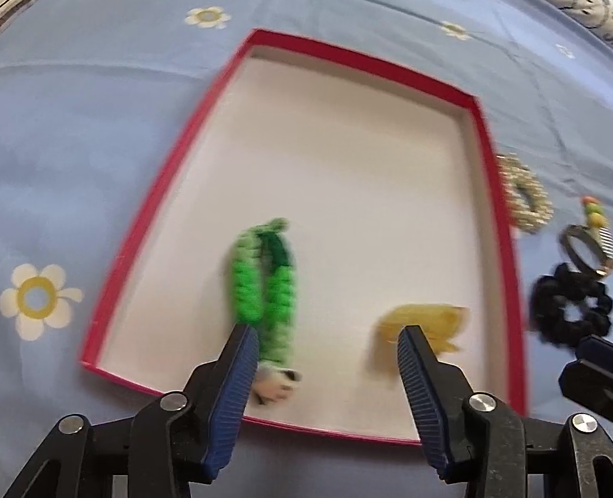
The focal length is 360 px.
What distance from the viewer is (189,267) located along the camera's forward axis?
186 millimetres

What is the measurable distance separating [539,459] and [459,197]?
22.2 cm

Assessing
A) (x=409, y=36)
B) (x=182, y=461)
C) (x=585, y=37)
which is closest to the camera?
(x=182, y=461)

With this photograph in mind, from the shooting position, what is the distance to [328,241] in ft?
0.699

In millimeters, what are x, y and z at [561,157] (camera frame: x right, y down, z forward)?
(282, -102, 321)

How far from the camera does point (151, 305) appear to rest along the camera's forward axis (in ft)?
0.562

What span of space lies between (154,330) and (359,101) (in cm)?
23.2

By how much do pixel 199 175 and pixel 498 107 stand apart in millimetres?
316

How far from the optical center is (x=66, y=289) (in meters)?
0.163

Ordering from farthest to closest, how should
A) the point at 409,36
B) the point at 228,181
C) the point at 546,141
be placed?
the point at 409,36, the point at 546,141, the point at 228,181

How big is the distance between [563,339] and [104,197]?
0.318 m

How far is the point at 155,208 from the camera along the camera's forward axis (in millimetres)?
181

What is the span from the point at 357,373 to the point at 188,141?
6.46 inches

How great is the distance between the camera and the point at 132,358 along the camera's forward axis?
15.6 centimetres

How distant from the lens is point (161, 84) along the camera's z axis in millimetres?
250

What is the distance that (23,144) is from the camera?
0.200m

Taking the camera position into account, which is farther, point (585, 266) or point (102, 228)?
point (585, 266)

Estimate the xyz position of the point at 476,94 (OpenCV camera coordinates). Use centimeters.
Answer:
(18.1, -16.7, 33.4)

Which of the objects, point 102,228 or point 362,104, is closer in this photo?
point 102,228

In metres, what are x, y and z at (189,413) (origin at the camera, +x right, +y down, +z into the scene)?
(-0.028, 0.038, 0.076)

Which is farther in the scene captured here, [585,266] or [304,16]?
[304,16]

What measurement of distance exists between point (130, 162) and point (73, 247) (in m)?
0.068

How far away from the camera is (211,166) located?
22.2 centimetres
